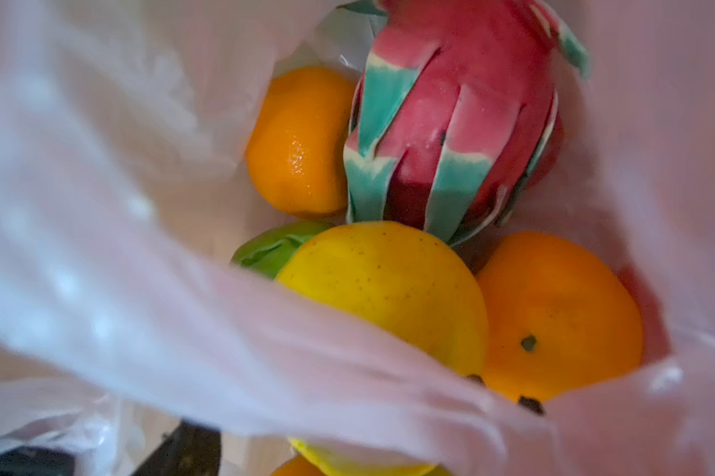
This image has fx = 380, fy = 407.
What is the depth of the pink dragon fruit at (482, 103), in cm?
15.0
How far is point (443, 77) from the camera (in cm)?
13.6
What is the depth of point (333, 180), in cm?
17.8
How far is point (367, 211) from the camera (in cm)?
15.8
